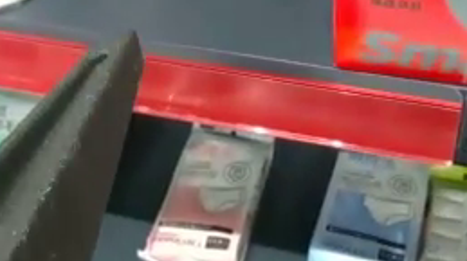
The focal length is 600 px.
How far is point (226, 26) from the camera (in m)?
0.385
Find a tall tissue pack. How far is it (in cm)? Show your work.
Pixel: (365, 242)
Opposite edges: (320, 218), (418, 237)
Apparent span = sqrt((418 - 320)^2 + (237 - 218)^2) = 100 px
Physical span: about 11.4 cm
Distance from the camera = focal length * physical span / apparent span = 600 * 11.4 / 100 = 68.4 cm
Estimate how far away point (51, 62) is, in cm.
39.4
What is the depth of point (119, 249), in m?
0.735
